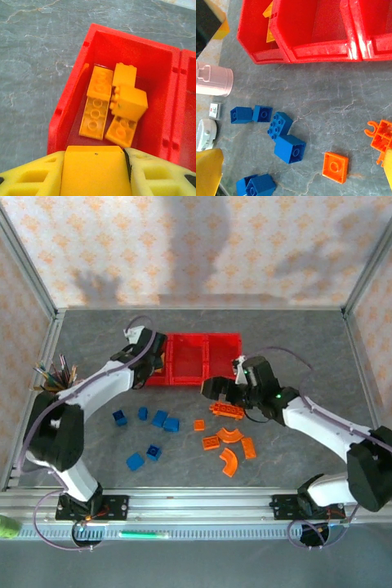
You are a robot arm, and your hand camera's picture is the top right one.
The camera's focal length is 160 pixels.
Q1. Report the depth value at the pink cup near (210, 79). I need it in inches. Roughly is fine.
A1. 18 inches

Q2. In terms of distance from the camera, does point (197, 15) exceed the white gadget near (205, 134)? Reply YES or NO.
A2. NO

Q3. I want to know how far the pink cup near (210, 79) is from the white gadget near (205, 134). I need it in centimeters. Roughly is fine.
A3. 17 centimeters

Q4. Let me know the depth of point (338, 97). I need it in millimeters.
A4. 232 millimeters

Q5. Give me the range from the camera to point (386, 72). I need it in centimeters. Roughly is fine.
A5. 19 centimeters

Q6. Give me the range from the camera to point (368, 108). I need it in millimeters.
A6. 198 millimeters

